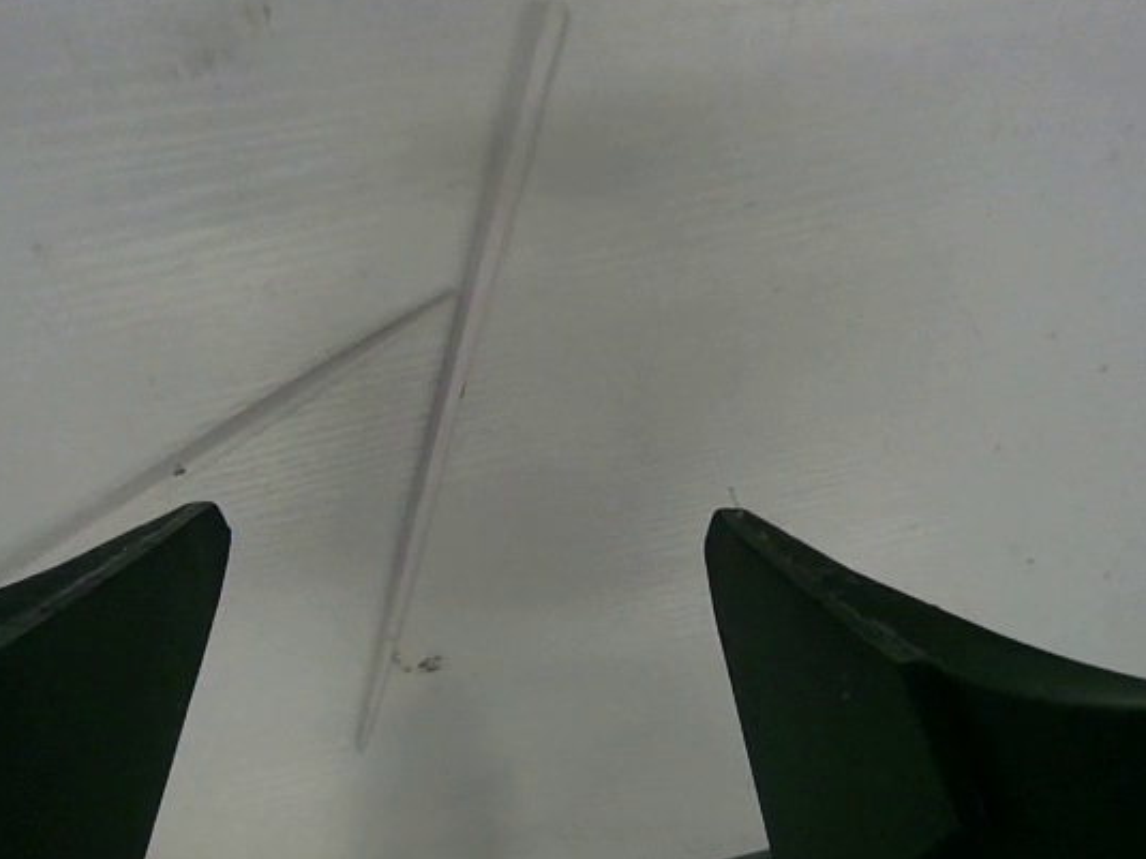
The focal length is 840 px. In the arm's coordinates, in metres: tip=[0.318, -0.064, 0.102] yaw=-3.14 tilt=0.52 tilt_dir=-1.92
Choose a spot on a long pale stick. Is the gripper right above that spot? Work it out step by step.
Long pale stick: at (461, 330)
Going straight down, the gripper lands at: (416, 371)
Gap right in the picture ≈ 0.013 m
Gap up in the picture ≈ 0.011 m
Picture right, in the arm's axes = (cos(yaw), sin(yaw)) = (cos(-3.14), sin(-3.14)) = (-1.000, -0.002)
Picture up, in the arm's axes = (-sin(yaw), cos(yaw)) = (0.002, -1.000)
Move = gap right · picture right + gap up · picture up = 0.013 · (-1.000, -0.002) + 0.011 · (0.002, -1.000) = (-0.013, -0.011) m
Goal = tip + move = (0.318, -0.064) + (-0.013, -0.011) = (0.305, -0.075) m
Distance to move = √((-0.013)² + (-0.011)²) = 0.017 m
Lined up (within 0.02 m)? 0.017 < 0.02, so yes
